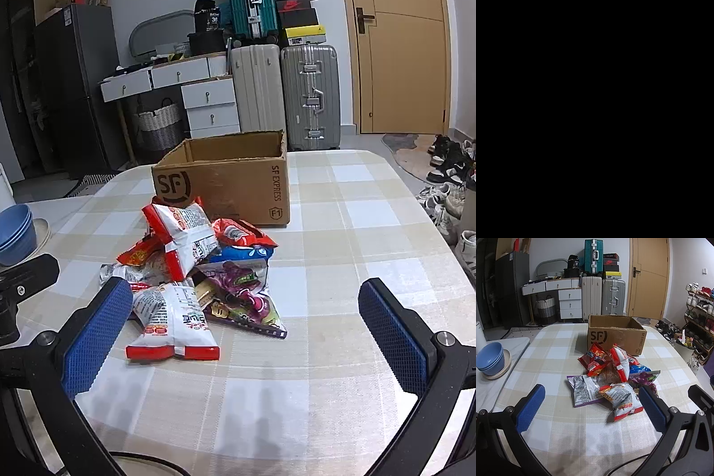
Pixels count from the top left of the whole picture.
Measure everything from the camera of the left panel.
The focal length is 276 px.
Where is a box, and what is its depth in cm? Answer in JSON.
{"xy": [228, 180], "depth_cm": 42.5}
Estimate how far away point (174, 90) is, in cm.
208.8
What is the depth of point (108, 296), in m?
0.087
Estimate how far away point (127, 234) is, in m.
0.498
